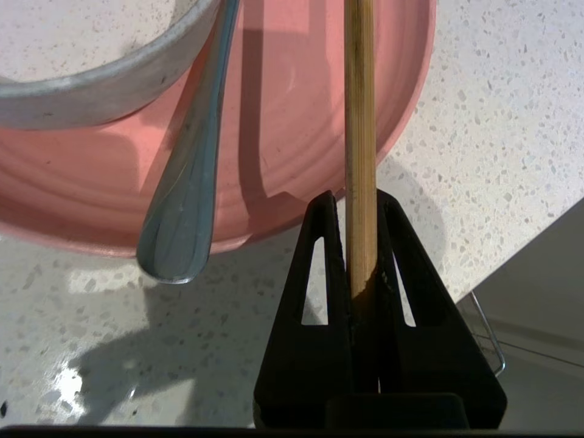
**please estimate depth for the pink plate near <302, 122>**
16.3 cm.

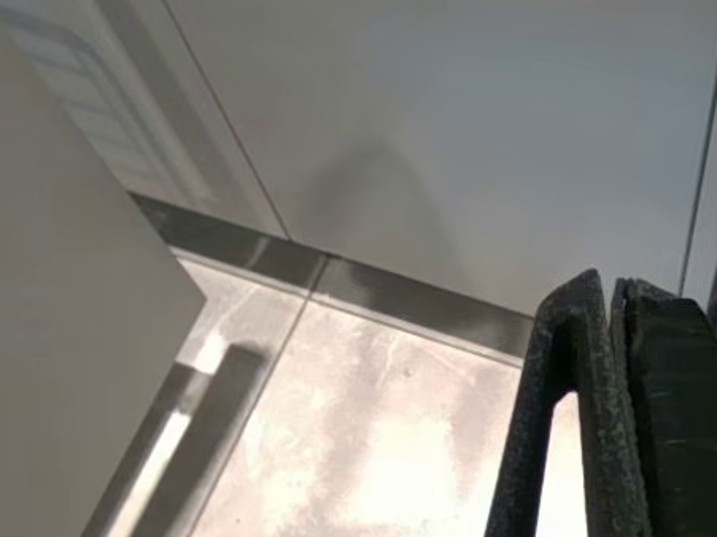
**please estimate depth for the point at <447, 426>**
86.6 cm.

